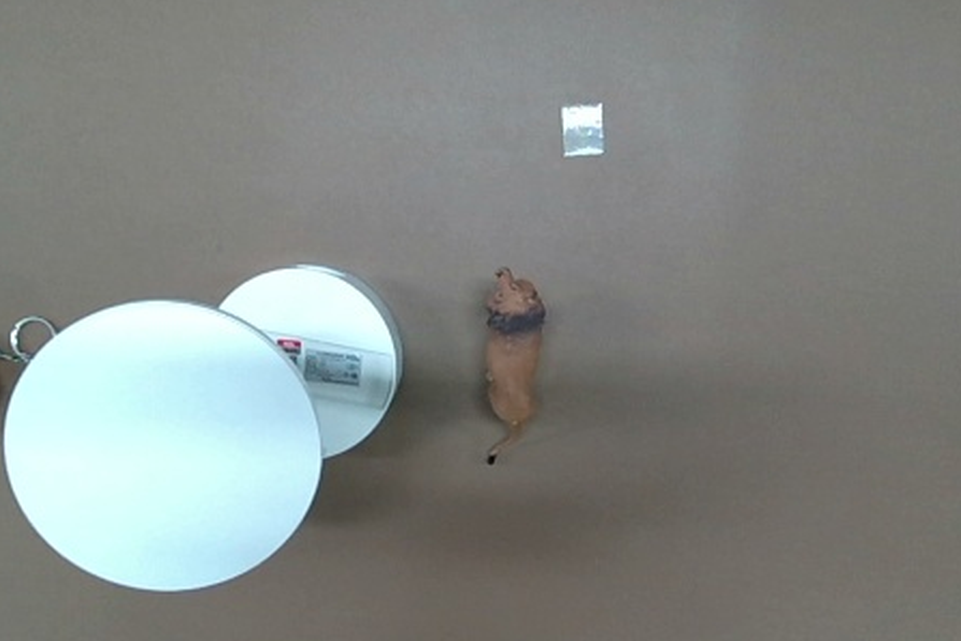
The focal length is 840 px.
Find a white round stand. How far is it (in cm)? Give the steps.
Pixel: (164, 448)
Edge pixels: (5, 446), (321, 446)
Apparent size = 321 - 5 = 316 px
Real size ≈ 11.7 cm
Depth = focal length · real size / apparent size = 840 · 11.7 / 316 = 31.1 cm
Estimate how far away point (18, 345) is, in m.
0.53
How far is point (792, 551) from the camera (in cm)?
55.1
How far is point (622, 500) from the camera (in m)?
0.55
